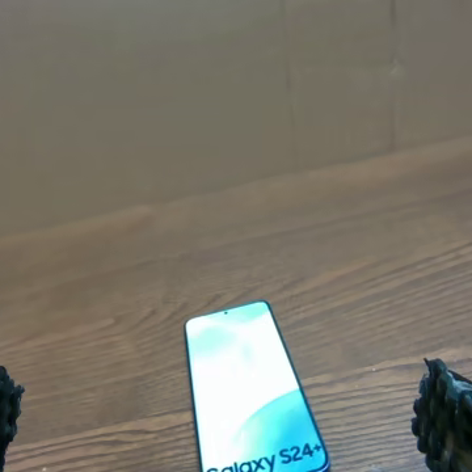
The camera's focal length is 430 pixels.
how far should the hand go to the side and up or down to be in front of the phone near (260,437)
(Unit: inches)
Jog 1.0 inches right and 6.0 inches down.
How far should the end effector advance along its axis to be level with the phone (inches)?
Estimated 4.3 inches.
